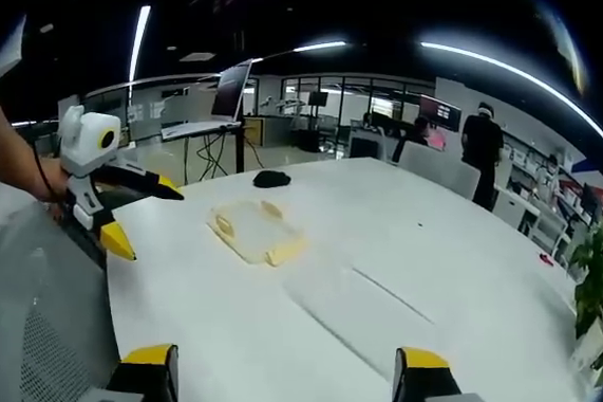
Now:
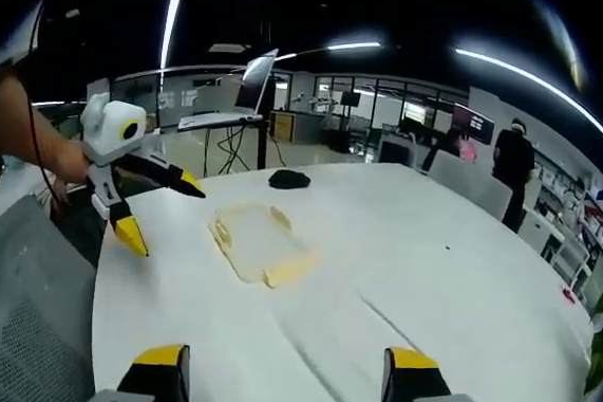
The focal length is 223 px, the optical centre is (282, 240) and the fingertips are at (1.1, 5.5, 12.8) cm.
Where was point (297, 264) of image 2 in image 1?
[292, 246]
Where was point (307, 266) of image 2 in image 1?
[302, 246]
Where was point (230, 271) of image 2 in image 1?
[234, 256]
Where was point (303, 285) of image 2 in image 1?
[301, 261]
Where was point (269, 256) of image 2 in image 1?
[268, 241]
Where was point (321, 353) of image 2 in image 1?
[330, 315]
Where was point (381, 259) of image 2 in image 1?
[366, 238]
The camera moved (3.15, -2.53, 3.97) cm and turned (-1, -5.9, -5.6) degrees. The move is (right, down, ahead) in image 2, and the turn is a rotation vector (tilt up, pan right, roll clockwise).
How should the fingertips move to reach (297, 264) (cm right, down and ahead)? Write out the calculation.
In image 1: (292, 246)
Lens distortion: small
Corrected for the turn = (292, 246) rotated by (1, 5.9, 5.6) degrees = (315, 244)
Disparity in y = 244 - 264 = -20 px
Pixels from centre = 244 - 240 = 4 px
Depth = (focal length × move down - pixels from centre × move ahead) / disparity = (223 × (-2.53) - 4 × 3.97) / (-20) = (-564.19 - 15.88) / (-20) = -580.07 / (-20) = 29.0 cm
Right of the camera = (x - centre x) × depth / focal length = (297 - 282) × 29.0 / 223 = 2.0 cm
Down from the camera = (y - centre y) × depth / focal length = (264 - 240) × 29.0 / 223 = 3.1 cm
Offset = (right, down, depth) - fingertips = (2.0, 3.1, 29.0) - (1.1, 5.5, 12.8) = (0.9, -2.4, 16.2) cm
Between the fingers? no
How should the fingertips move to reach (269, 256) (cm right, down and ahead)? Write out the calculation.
In image 1: (268, 241)
Lens distortion: small
Corrected for the turn = (268, 241) rotated by (1, 5.9, 5.6) degrees = (291, 237)
Disparity in x = 291 - 269 = 22 px
Pixels from centre = 291 - 282 = 9 px
Depth = (focal length × move right - pixels from centre × move ahead) / disparity = (223 × 3.15 - 9 × 3.97) / 22 = (702.45 - 35.73) / 22 = 666.72 / 22 = 30.3 cm
Right of the camera = (x - centre x) × depth / focal length = (269 - 282) × 30.3 / 223 = -1.8 cm
Down from the camera = (y - centre y) × depth / focal length = (256 - 240) × 30.3 / 223 = 2.2 cm
Offset = (right, down, depth) - fingertips = (-1.8, 2.2, 30.3) - (1.1, 5.5, 12.8) = (-2.9, -3.3, 17.5) cm
Between the fingers? no
